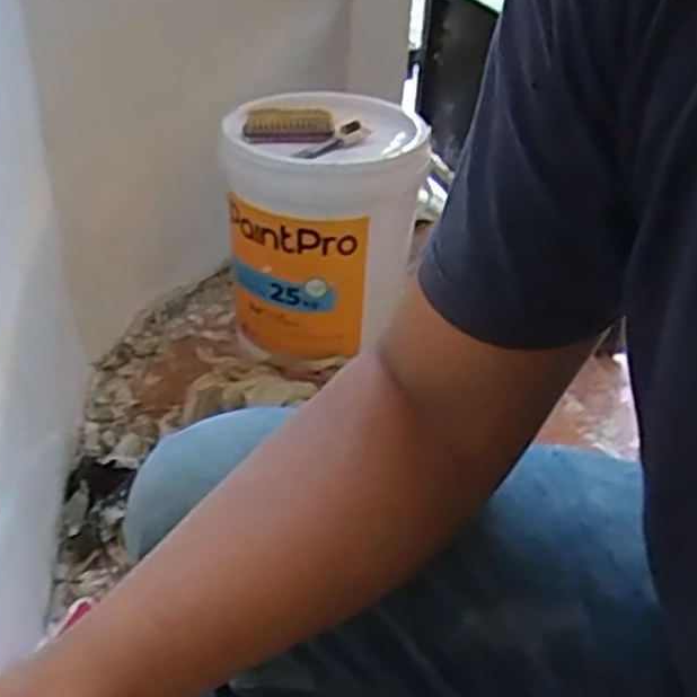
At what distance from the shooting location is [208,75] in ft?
4.838

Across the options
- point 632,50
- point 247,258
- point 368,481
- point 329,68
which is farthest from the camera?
point 329,68

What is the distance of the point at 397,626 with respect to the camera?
417 mm

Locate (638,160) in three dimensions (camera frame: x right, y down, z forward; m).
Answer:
(0.093, -0.061, 0.270)

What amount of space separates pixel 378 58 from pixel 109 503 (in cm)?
115.0

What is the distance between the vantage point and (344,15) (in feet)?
5.468

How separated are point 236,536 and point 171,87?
48.16 inches

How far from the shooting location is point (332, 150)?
113.5 cm

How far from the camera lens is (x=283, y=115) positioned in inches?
46.02

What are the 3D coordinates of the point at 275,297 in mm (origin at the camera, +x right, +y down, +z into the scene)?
(-108, -76, 1229)

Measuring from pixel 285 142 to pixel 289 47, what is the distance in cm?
55.1

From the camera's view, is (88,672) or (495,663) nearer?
(88,672)

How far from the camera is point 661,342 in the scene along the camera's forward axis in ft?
0.970

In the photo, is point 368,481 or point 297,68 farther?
point 297,68

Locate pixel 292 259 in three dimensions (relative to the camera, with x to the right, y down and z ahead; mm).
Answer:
(-80, -126, 1180)

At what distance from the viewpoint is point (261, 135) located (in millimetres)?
1159

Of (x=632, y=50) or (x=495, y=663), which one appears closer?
(x=632, y=50)

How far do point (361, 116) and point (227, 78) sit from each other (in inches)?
16.87

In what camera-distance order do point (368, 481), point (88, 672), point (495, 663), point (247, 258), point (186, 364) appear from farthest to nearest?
1. point (186, 364)
2. point (247, 258)
3. point (495, 663)
4. point (368, 481)
5. point (88, 672)

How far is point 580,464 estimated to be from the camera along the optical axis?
479mm

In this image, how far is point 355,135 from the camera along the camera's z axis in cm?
116.3

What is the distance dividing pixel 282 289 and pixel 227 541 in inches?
35.11

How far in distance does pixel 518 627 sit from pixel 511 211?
0.214 meters
